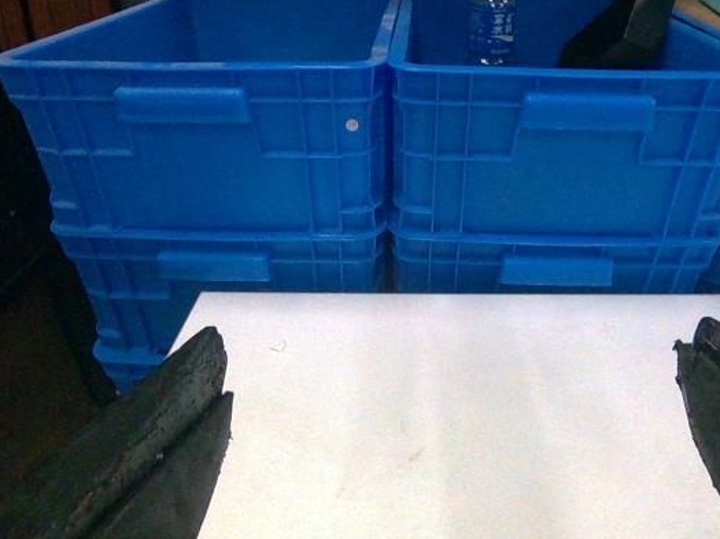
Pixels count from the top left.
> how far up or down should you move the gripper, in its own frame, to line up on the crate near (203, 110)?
0.073 m down.
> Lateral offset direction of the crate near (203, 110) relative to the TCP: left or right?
Left.
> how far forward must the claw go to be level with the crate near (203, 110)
0.338 m.
